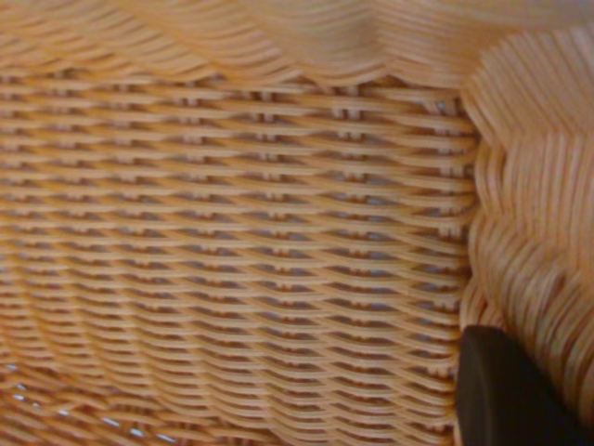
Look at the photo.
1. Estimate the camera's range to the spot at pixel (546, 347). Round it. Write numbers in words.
ten centimetres
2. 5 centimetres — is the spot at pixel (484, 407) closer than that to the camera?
nope
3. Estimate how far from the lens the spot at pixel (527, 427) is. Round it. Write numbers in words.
nine centimetres
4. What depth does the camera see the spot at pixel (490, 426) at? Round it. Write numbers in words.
nine centimetres
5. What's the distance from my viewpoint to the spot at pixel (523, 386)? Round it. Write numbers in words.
ten centimetres
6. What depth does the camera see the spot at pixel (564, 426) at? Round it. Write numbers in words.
nine centimetres
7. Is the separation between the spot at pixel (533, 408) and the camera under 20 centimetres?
yep
